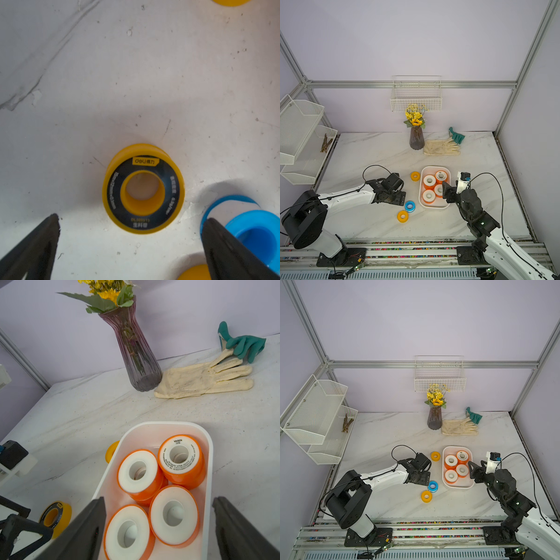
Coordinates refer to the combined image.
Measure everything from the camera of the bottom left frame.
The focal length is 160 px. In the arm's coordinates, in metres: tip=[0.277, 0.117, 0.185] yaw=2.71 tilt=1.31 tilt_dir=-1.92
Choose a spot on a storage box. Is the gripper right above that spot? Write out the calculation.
Storage box: at (163, 424)
Going straight down, the gripper lands at: (199, 557)
Gap right in the image ~ -0.023 m
Gap up in the image ~ 0.171 m
Image right, in the arm's axes = (cos(yaw), sin(yaw)) = (cos(2.71), sin(2.71)) = (-0.908, 0.418)
Image up, in the arm's axes = (-sin(yaw), cos(yaw)) = (-0.418, -0.908)
Move = gap right * image right + gap up * image up = -0.023 * (-0.908, 0.418) + 0.171 * (-0.418, -0.908) = (-0.051, -0.165) m
Target = tip + move = (0.277, 0.117) + (-0.051, -0.165) = (0.226, -0.048) m
Length of the move = sqrt((-0.051)**2 + (-0.165)**2) = 0.173 m
Lined up (within 0.02 m)? 0.173 >= 0.02, so no
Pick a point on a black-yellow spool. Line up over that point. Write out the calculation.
Black-yellow spool: at (55, 516)
Going straight down, the gripper lands at: (199, 557)
Gap right in the image ~ -0.257 m
Gap up in the image ~ 0.065 m
Image right, in the arm's axes = (cos(yaw), sin(yaw)) = (cos(2.71), sin(2.71)) = (-0.908, 0.418)
Image up, in the arm's axes = (-sin(yaw), cos(yaw)) = (-0.418, -0.908)
Move = gap right * image right + gap up * image up = -0.257 * (-0.908, 0.418) + 0.065 * (-0.418, -0.908) = (0.206, -0.166) m
Target = tip + move = (0.277, 0.117) + (0.206, -0.166) = (0.483, -0.049) m
Length of the move = sqrt(0.206**2 + (-0.166)**2) = 0.265 m
Lined up already (within 0.02 m)? 0.265 >= 0.02, so no
